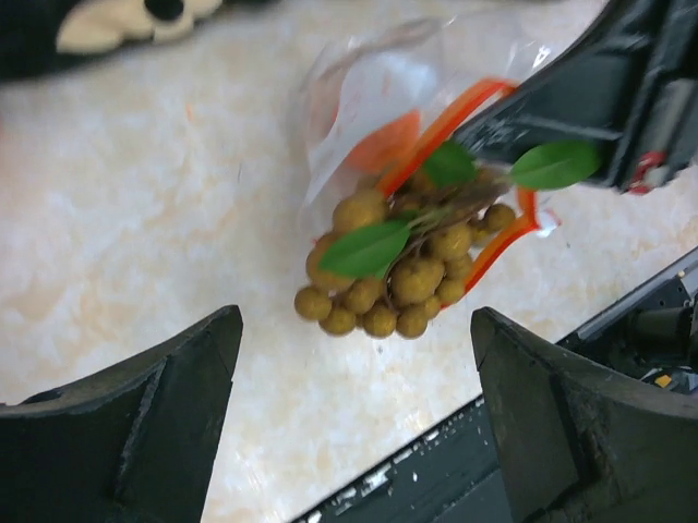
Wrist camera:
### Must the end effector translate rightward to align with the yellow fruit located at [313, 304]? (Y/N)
N

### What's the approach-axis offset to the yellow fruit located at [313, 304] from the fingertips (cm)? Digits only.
5.2

